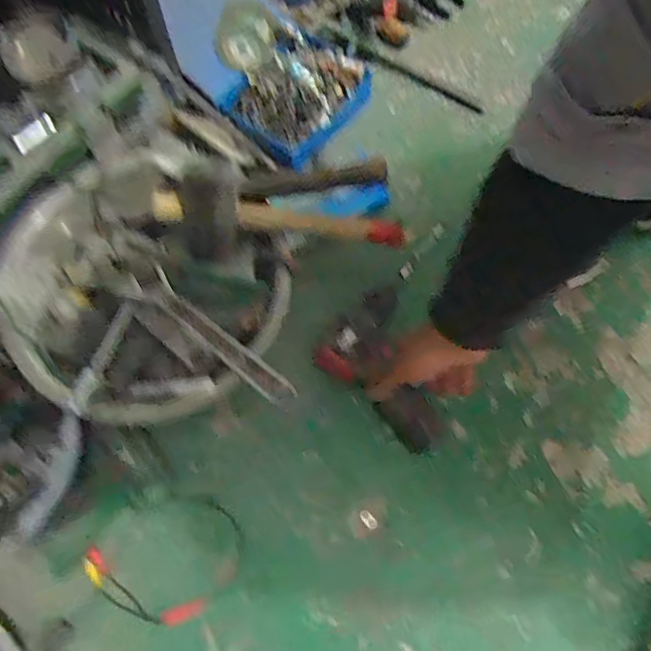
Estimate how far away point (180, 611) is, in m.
0.58
